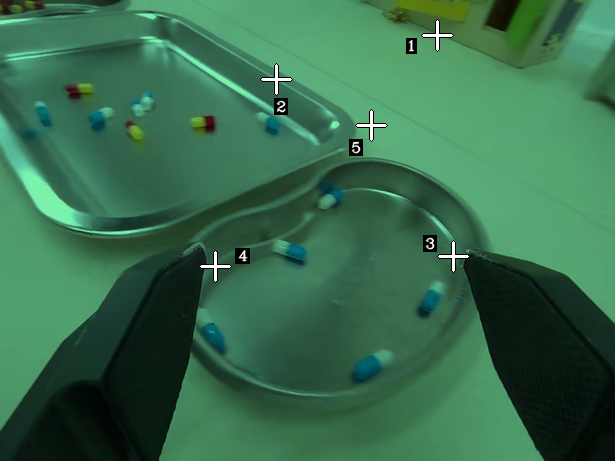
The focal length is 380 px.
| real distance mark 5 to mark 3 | 153 mm |
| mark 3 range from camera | 212 mm |
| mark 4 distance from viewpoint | 186 mm |
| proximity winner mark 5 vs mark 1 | mark 5 |
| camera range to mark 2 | 318 mm |
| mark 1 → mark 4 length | 522 mm |
